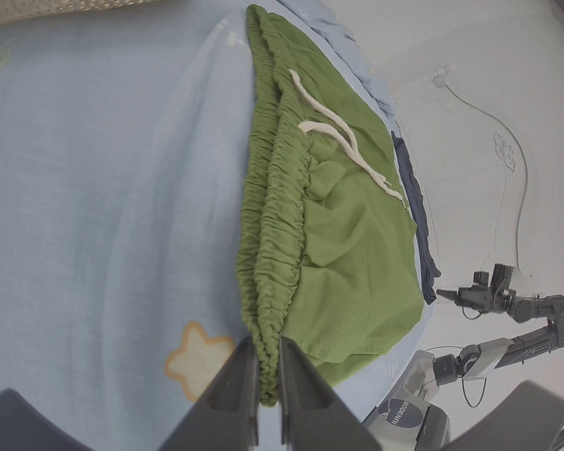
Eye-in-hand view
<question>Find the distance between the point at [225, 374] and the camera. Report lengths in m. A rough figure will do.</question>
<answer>0.05 m.</answer>
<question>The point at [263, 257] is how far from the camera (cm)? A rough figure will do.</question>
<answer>That's 9 cm.</answer>
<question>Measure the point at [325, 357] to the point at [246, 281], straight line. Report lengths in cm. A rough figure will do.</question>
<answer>It's about 7 cm.</answer>
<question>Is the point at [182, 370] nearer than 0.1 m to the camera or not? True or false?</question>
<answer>True.</answer>
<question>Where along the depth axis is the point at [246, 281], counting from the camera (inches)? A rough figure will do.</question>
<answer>The camera is 3 in from the point at [246, 281].</answer>
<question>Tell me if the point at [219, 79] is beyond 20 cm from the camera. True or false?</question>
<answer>False.</answer>
